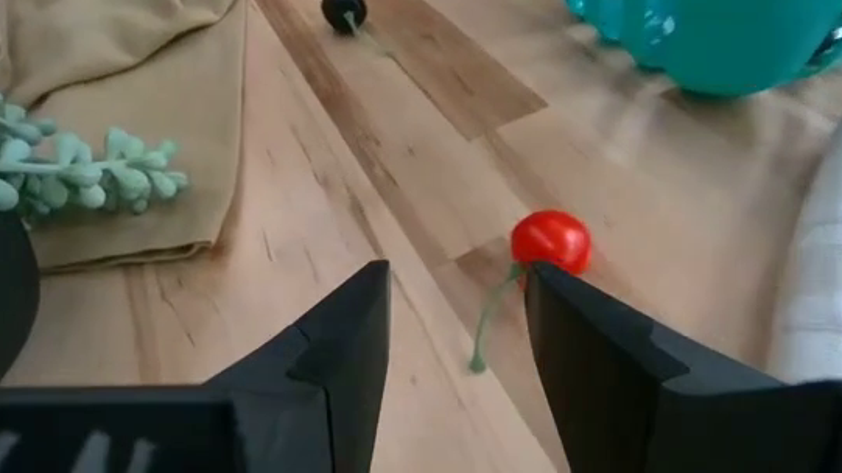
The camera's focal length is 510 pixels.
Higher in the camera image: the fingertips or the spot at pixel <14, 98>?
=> the spot at pixel <14, 98>
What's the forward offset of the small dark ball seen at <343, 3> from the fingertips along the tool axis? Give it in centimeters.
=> 19
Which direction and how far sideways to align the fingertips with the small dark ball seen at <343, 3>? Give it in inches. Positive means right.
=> -2
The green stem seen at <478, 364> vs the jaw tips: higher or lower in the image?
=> lower
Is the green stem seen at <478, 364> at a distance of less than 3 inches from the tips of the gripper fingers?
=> yes
